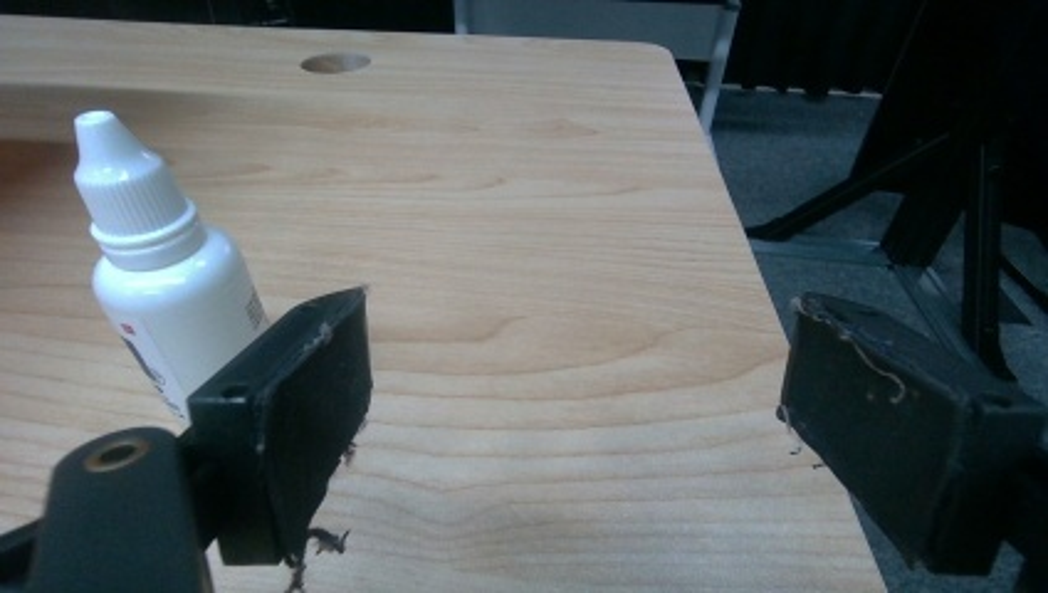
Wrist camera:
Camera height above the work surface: 0.13 m
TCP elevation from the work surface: 0.05 m
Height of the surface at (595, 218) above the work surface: 0.00 m
